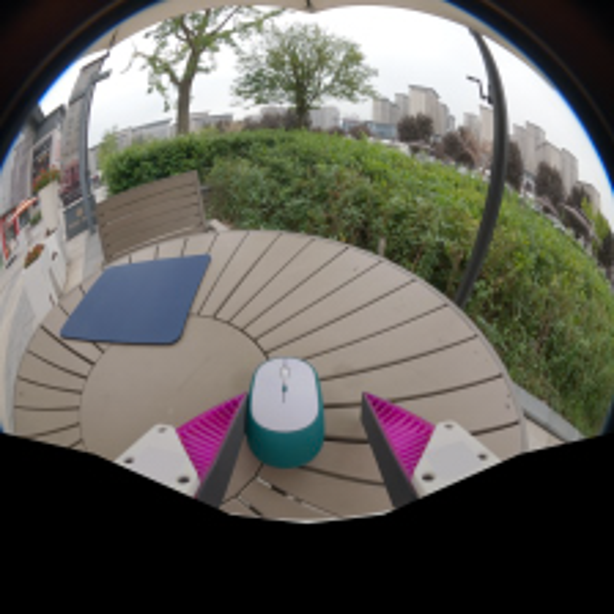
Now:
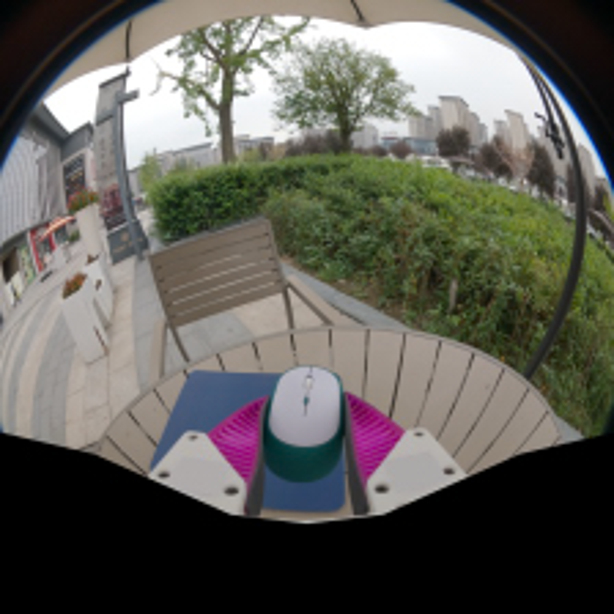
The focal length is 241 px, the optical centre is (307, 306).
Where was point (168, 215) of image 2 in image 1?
[119, 185]
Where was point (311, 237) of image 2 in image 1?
[248, 201]
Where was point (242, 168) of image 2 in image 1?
[193, 140]
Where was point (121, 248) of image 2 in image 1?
[76, 223]
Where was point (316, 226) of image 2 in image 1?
[253, 190]
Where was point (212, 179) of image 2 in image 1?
[163, 150]
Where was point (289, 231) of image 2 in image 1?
[230, 198]
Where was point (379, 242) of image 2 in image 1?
[312, 204]
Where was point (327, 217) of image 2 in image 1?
[266, 184]
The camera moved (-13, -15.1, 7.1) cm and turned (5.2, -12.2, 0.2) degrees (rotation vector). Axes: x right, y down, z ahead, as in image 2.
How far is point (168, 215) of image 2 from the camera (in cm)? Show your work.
Match in image 1: (119, 185)
Lens distortion: too large to triangulate
Depth ≈ 248.6 cm
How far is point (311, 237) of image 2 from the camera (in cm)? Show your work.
Match in image 1: (248, 201)
Lens distortion: too large to triangulate
Depth ≈ 220.4 cm
